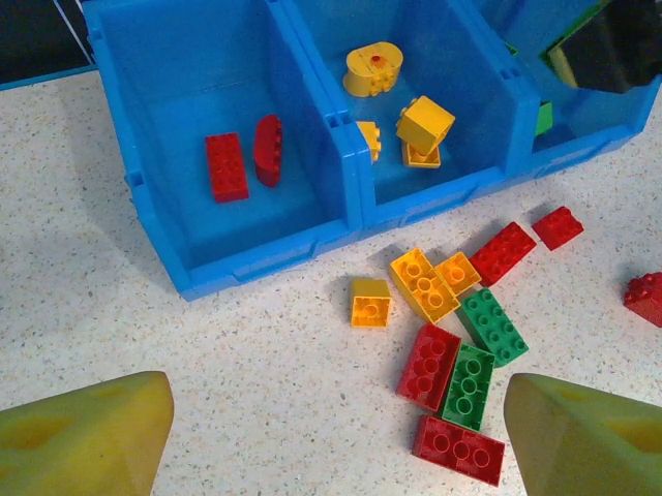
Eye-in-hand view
(1) Which edge of the image, left or right, is the yellow lego at x=426, y=291 closer to than the gripper is?
Solution: Right.
(2) If I poke the blue tray at x=193, y=69 on its right side, will it slide toward the centre of the photo?
Solution: No.
